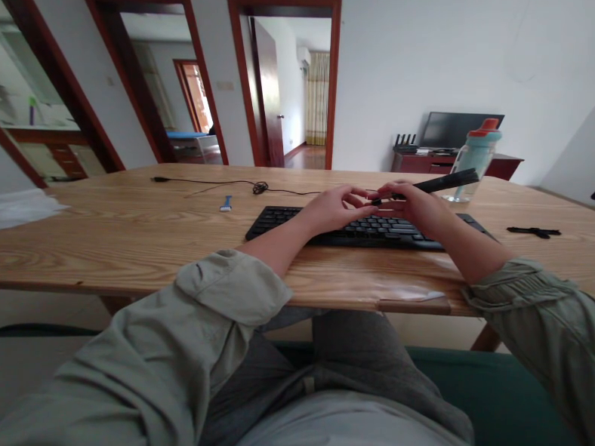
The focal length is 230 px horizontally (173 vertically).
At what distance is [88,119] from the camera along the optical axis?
7.518 feet

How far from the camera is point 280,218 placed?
1.450 ft

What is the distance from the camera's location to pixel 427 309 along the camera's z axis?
25.1 centimetres

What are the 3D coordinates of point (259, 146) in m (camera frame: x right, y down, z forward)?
(-0.412, -1.152, 2.772)

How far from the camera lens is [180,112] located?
5.987 metres

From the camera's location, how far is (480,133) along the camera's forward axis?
460 millimetres

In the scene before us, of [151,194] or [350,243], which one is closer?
[350,243]

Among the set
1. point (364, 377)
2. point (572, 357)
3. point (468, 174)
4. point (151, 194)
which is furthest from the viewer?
point (151, 194)

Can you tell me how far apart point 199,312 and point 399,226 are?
0.337 metres

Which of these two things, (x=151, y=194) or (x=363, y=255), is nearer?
(x=363, y=255)

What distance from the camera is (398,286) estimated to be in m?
0.285

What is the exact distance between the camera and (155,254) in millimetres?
385

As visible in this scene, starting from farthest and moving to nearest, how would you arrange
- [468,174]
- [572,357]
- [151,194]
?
[151,194]
[468,174]
[572,357]

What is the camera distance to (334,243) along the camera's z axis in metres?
0.375

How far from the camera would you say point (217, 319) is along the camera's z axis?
0.219 m

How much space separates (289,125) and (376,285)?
5.341m

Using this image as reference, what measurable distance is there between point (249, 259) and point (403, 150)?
2.560m

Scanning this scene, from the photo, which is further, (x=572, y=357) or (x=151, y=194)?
(x=151, y=194)

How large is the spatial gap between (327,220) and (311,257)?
83 mm

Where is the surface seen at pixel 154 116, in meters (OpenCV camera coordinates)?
(-1.481, -1.475, 2.725)

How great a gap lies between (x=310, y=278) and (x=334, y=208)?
0.131 metres

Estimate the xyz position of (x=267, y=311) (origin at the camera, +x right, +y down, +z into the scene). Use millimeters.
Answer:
(-28, 116, 234)

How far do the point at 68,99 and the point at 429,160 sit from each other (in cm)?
314.5
